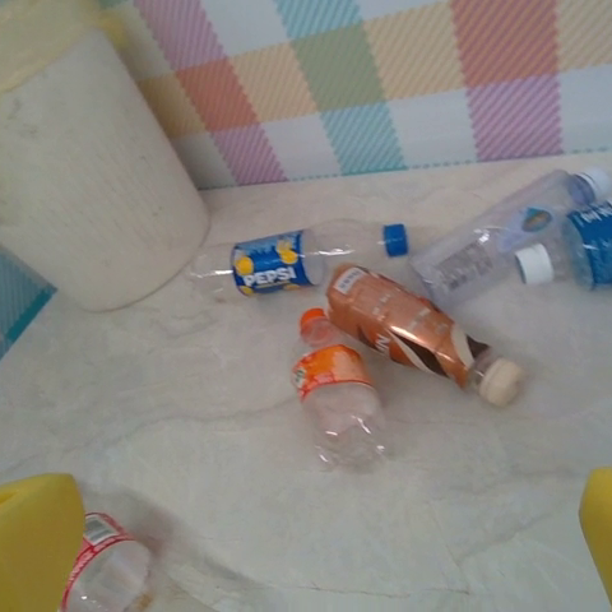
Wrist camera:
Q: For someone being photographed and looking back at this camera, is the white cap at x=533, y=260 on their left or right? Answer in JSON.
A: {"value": "left"}
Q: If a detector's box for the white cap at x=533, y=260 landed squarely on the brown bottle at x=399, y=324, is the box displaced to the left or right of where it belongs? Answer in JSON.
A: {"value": "left"}
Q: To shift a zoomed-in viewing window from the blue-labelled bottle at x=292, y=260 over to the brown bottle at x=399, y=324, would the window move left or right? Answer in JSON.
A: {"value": "right"}
